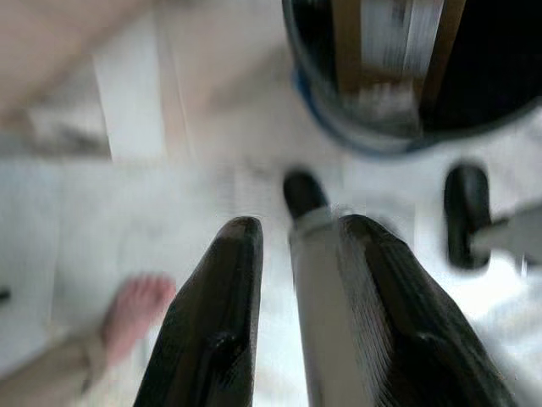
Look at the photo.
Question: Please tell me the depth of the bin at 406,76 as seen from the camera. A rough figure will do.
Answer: From the lens, the bin at 406,76 is about 19 inches away.

